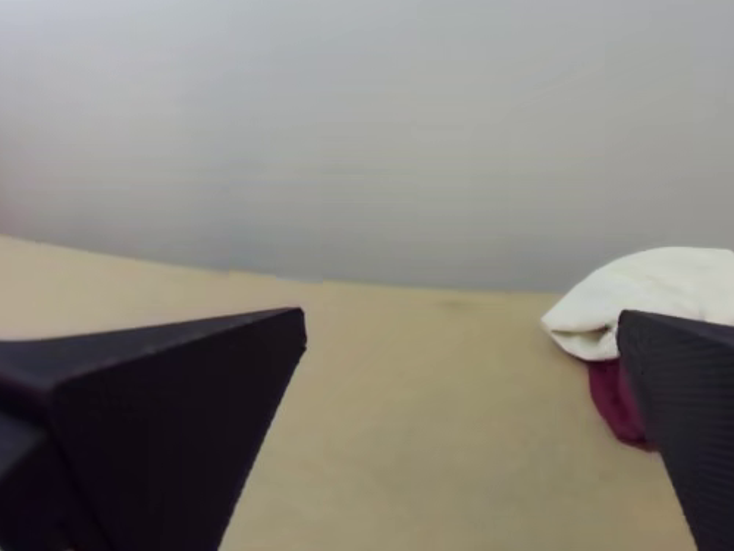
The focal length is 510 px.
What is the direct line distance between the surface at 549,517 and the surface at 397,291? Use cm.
35.2 centimetres
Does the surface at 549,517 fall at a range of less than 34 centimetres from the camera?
yes
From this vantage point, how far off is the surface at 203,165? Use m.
0.745 metres
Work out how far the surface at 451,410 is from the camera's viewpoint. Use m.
0.352 metres
